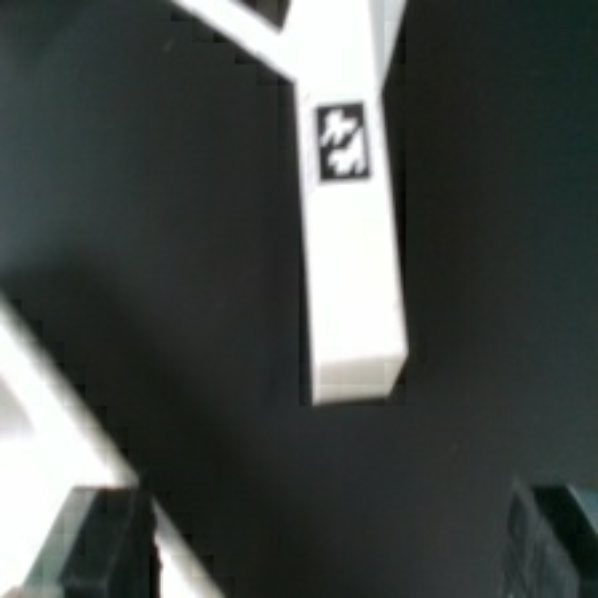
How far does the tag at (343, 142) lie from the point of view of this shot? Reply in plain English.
Roughly 15.9 centimeters from the viewpoint.
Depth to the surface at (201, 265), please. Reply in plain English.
I'd say 18.0 centimeters.
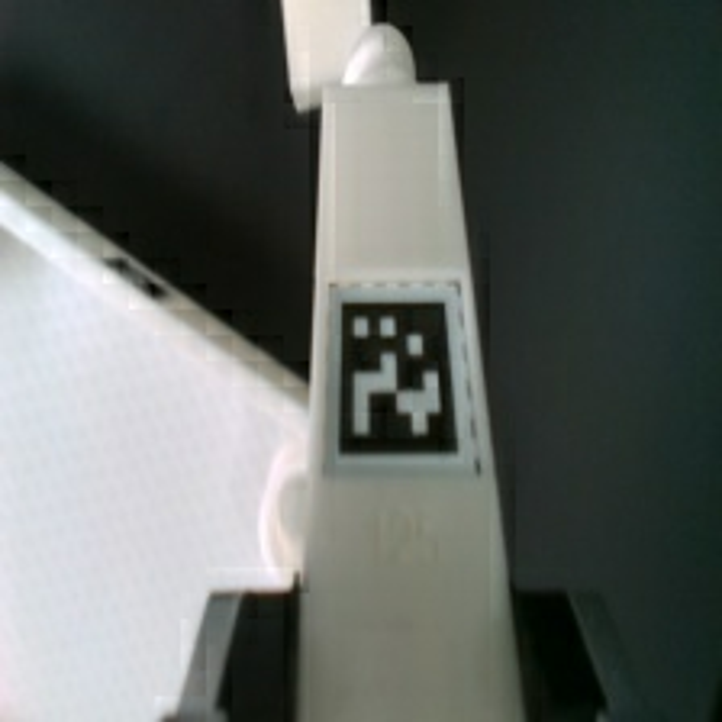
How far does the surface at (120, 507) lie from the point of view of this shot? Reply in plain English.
Roughly 22.0 centimeters from the viewpoint.
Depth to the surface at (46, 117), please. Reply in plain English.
I'd say 20.7 centimeters.
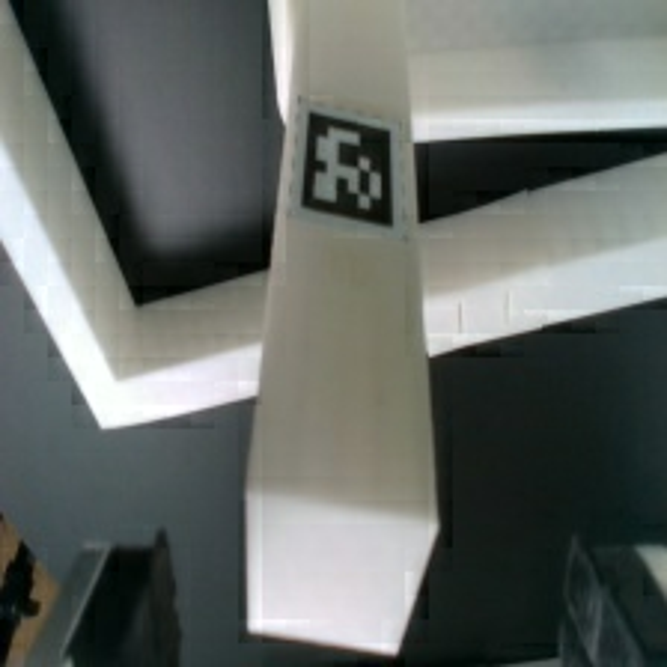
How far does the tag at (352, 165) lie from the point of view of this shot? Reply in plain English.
Roughly 10.7 centimeters from the viewpoint.
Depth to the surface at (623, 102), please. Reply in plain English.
I'd say 16.9 centimeters.
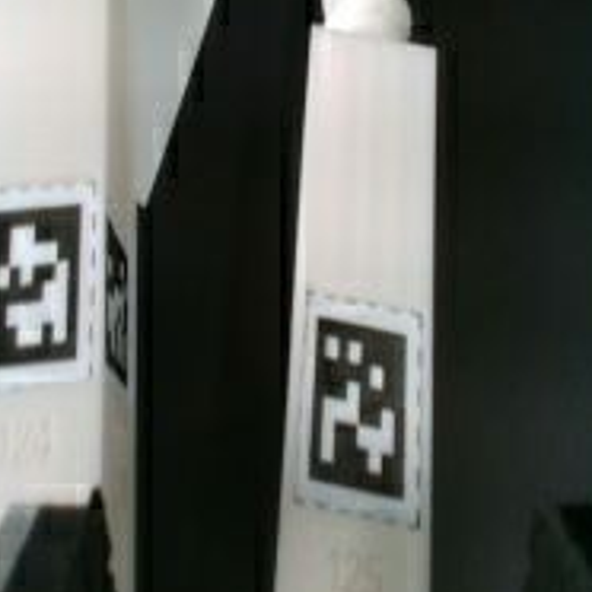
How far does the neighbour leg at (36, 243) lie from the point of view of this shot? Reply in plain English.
Roughly 10.9 centimeters from the viewpoint.
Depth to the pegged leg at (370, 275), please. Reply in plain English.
I'd say 11.3 centimeters.
